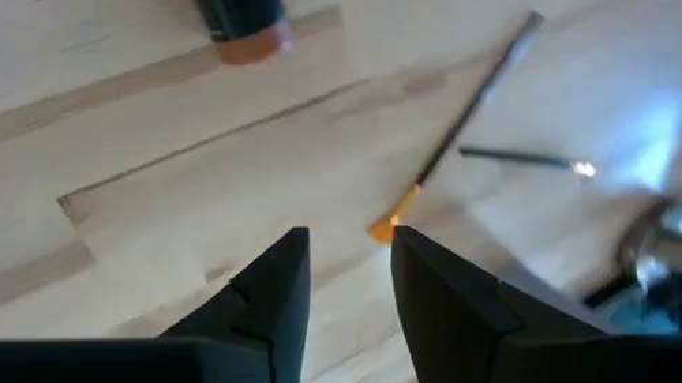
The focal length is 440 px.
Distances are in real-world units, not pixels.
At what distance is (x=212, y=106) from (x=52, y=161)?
0.07 meters

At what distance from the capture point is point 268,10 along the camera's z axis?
6.53 inches

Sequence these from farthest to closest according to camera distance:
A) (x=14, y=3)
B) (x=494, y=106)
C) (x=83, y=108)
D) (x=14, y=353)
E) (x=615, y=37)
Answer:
(x=615, y=37) > (x=494, y=106) > (x=83, y=108) > (x=14, y=3) > (x=14, y=353)

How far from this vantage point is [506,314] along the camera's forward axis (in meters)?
0.07

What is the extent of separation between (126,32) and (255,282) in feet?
0.48

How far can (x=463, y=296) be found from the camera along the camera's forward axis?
71 millimetres

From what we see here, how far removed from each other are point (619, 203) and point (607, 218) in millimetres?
19

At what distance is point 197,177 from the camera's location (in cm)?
22.1

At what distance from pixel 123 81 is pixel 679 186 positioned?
0.57 metres

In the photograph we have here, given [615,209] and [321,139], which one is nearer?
[321,139]

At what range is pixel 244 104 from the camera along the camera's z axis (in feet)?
0.70

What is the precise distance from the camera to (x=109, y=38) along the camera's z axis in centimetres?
17.2

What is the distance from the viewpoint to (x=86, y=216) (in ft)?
0.67

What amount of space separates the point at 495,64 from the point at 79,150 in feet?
0.79

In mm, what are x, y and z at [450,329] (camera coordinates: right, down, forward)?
(18, 22, 73)

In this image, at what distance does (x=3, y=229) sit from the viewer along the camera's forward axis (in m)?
0.19

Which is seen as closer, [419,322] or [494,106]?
[419,322]

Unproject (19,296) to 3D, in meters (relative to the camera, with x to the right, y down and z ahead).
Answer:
(-0.155, 0.051, 0.207)

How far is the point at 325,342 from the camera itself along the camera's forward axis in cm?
34.0

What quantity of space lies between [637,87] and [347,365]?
33.0cm

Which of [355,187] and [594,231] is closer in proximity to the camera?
[355,187]

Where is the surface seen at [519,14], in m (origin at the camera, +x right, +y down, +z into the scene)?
(0.108, -0.108, 0.270)

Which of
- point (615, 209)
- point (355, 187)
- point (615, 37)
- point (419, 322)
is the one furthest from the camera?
point (615, 209)
